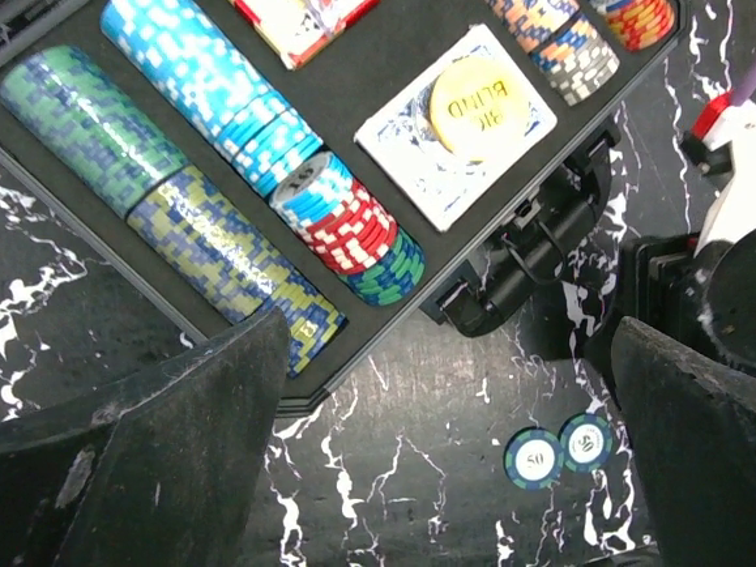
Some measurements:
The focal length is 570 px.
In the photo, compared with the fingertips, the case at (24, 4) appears higher.
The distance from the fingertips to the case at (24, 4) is 23 cm.
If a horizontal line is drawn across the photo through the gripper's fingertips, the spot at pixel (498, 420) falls below it.
